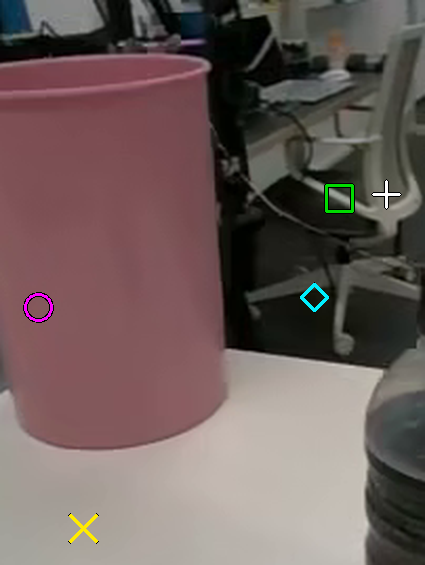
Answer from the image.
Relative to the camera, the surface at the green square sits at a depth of 2422 mm.
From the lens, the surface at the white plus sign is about 2490 mm away.
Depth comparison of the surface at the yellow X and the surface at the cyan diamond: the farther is the surface at the cyan diamond.
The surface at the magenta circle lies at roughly 500 mm from the camera.
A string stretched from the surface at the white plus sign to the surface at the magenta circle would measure 2103 mm.
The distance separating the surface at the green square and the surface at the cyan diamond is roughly 621 mm.
